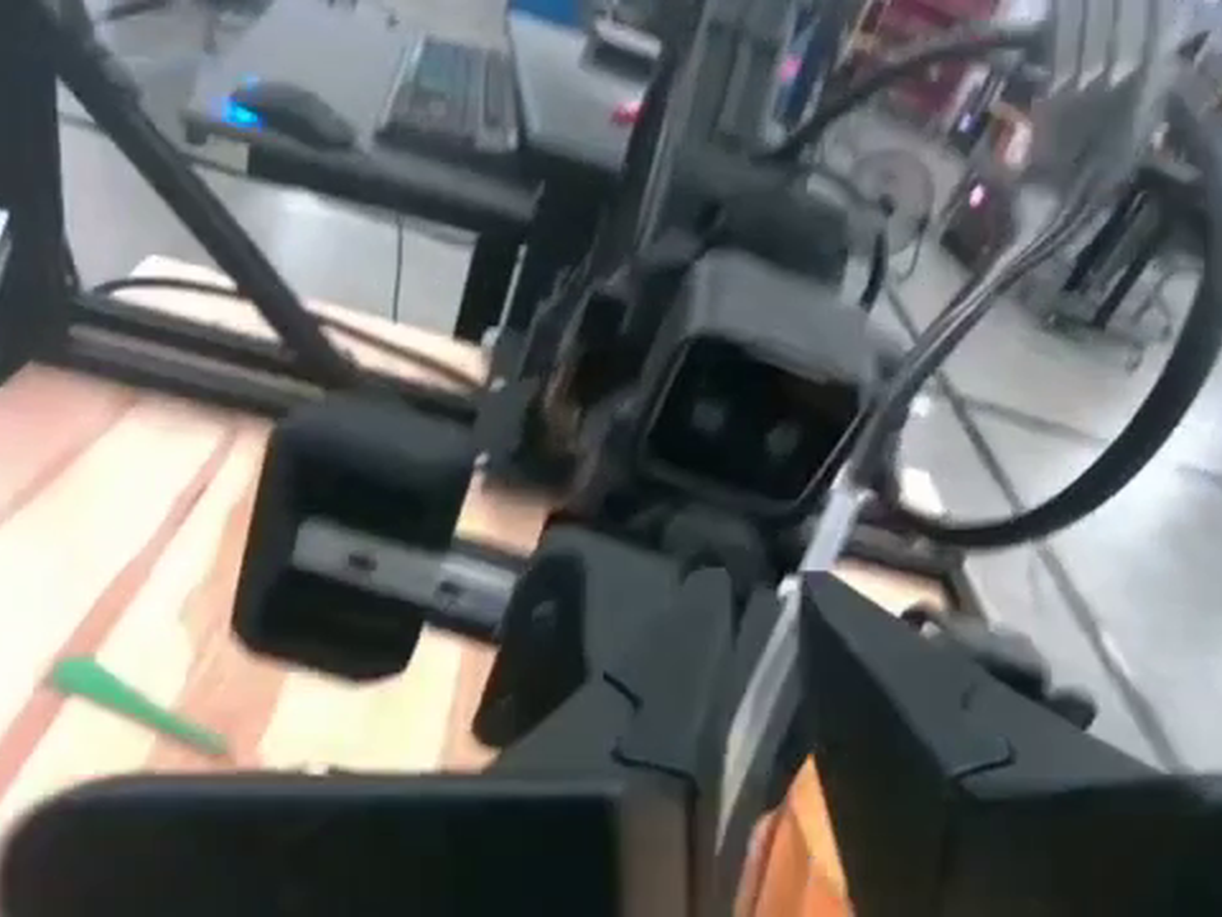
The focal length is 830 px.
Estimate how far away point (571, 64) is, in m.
1.21
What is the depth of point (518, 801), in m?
0.04
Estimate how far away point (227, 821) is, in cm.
3.6
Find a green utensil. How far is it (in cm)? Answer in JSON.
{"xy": [82, 678], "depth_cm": 41.4}
